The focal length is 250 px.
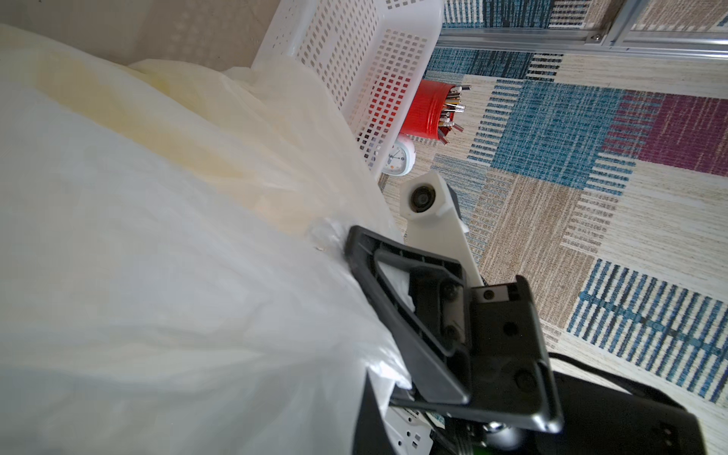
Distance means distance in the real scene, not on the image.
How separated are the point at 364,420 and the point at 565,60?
2.719 feet

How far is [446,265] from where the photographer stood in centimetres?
14.4

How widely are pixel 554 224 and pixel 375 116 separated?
0.467 m

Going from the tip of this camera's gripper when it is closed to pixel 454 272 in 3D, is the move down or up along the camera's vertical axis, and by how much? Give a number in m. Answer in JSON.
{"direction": "up", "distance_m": 0.023}

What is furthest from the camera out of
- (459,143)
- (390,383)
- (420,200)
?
(459,143)

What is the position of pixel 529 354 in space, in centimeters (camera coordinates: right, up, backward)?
(8.2, -5.8, -11.7)

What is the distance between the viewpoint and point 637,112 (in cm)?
52.4

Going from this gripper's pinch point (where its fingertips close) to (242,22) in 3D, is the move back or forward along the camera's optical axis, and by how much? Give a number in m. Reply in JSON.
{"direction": "forward", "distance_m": 0.188}

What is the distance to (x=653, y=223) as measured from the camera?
0.497m

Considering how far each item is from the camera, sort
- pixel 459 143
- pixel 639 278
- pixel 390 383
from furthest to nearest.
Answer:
pixel 459 143 > pixel 639 278 > pixel 390 383

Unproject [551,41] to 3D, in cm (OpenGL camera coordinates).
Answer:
(46.8, 39.3, -59.4)

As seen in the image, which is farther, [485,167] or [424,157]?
[424,157]

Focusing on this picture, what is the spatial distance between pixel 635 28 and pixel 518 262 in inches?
19.30

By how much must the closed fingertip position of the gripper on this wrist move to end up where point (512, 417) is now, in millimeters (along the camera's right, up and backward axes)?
(64, -23, -6)

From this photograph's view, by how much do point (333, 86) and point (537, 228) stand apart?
53.7 cm

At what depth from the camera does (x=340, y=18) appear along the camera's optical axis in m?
0.394

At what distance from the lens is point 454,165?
69.3cm

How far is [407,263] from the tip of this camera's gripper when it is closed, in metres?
0.050

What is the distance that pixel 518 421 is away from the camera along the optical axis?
10.1 cm

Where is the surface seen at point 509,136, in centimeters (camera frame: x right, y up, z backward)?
(39.4, 19.7, -63.4)

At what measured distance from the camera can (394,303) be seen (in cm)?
10.8

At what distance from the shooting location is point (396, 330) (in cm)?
10.6

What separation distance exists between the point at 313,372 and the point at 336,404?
0.013 metres

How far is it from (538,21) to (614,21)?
0.449 feet

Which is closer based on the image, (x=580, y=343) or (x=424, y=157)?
(x=580, y=343)

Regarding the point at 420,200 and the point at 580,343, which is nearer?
the point at 420,200

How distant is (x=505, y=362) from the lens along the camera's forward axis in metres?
0.114
